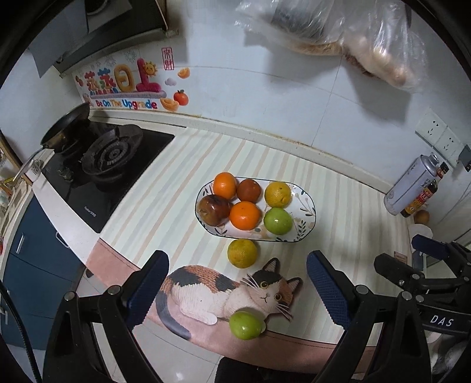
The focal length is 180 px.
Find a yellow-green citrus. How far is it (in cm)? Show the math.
Pixel: (242, 253)
Edge pixels: (227, 253), (258, 253)
Size in pixels = 258 - 227 = 31 px
Real size ≈ 6.0 cm
Depth = focal length · real size / size in pixels = 180 · 6.0 / 31 = 34.8 cm
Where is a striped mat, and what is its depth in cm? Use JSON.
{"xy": [182, 177], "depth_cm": 48.0}
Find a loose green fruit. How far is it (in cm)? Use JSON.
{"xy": [246, 325], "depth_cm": 25.5}
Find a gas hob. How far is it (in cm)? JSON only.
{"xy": [109, 159], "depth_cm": 49.3}
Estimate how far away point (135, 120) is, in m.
0.65
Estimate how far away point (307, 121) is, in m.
0.44
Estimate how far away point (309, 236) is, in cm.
39.7
